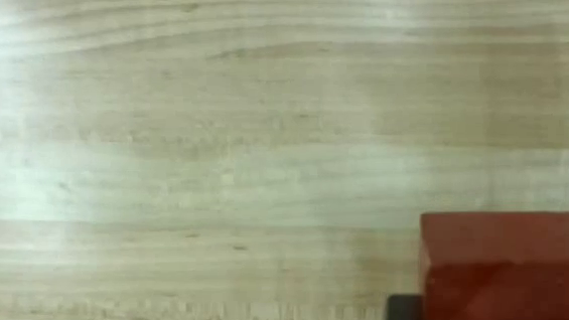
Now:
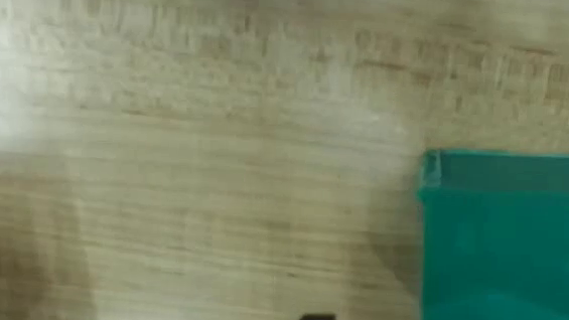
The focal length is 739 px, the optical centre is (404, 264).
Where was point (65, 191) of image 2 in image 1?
out of view
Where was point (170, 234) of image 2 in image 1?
out of view
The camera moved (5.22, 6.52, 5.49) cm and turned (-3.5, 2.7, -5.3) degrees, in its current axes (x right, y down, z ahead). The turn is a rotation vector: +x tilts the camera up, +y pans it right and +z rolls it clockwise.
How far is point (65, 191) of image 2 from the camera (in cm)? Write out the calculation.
Match in image 1: out of view, so can't triangulate
Estimated depth ≈ 20.3 cm
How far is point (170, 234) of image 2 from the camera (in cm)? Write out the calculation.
Match in image 1: out of view, so can't triangulate
Estimated depth ≈ 20.5 cm
